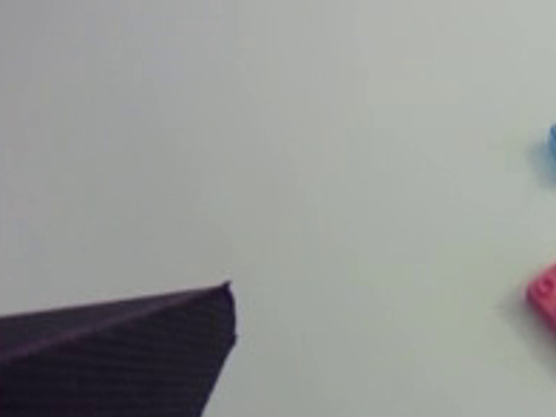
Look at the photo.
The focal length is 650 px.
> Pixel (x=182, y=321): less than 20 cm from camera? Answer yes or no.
yes
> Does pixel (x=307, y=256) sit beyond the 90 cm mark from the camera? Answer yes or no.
no
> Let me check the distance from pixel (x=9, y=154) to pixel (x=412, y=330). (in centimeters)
35.0 cm
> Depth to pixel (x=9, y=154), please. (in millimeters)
496 mm
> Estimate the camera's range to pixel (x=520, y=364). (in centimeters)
30.6 cm
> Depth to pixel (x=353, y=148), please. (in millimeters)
393 mm
